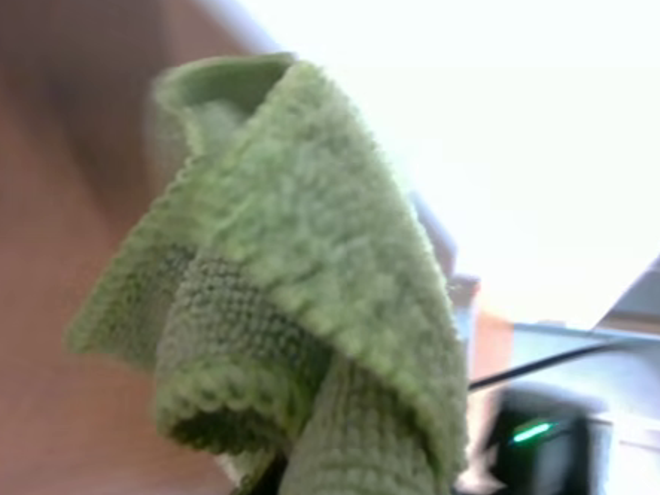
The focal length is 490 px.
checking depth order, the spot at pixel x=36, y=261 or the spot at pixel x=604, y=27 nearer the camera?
In the depth comparison of the spot at pixel x=36, y=261 and the spot at pixel x=604, y=27, the closer one is the spot at pixel x=36, y=261.
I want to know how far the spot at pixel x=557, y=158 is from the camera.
The depth of the spot at pixel x=557, y=158 is 522 millimetres.
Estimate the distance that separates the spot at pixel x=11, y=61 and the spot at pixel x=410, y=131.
Taking depth into account, the spot at pixel x=11, y=61 and the spot at pixel x=410, y=131 are 379 millimetres apart.
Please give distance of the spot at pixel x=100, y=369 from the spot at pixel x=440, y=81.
Measured in 3D, the distance from the spot at pixel x=100, y=369 to the spot at pixel x=440, y=81 is 320 millimetres.
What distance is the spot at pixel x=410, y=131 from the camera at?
The depth at the spot at pixel x=410, y=131 is 497 millimetres.
